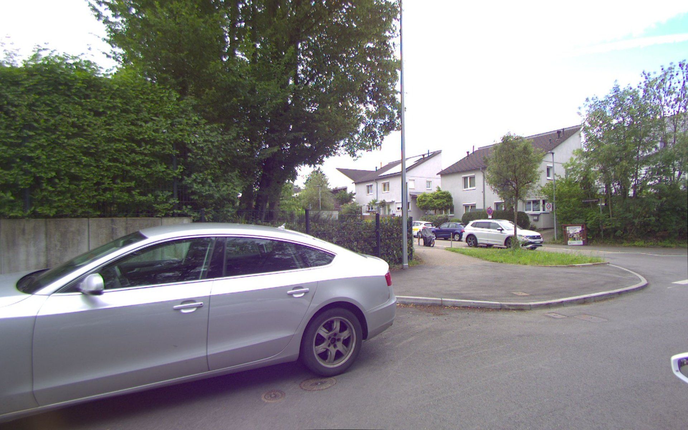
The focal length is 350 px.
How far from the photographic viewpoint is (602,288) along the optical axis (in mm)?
7264

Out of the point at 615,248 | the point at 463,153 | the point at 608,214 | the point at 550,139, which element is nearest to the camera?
the point at 615,248

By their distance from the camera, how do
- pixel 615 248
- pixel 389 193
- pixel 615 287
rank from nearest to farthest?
pixel 615 287, pixel 615 248, pixel 389 193

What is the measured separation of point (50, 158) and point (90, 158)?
498 mm

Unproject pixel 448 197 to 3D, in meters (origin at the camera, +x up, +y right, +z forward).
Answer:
(1.92, 10.37, 35.76)

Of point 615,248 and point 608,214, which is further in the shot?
point 608,214

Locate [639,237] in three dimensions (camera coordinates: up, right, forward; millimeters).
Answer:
(-1187, 18470, 22267)

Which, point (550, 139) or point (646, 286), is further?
point (550, 139)

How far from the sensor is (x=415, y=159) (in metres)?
46.0

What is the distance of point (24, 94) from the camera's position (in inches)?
204

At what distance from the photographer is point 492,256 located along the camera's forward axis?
43.3 ft

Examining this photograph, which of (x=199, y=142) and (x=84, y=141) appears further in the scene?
(x=199, y=142)

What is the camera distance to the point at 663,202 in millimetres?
21598

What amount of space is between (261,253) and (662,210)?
1061 inches

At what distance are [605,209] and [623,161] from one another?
311 centimetres

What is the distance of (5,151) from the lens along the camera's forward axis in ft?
16.4

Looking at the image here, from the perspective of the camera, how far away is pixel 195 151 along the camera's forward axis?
635 cm

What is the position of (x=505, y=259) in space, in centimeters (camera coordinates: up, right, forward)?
(-144, 575, 1274)

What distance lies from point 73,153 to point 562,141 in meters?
35.5

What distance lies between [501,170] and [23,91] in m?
16.2

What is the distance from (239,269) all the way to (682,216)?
27.6m

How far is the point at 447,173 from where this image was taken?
3771 cm

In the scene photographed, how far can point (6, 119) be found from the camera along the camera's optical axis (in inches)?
196
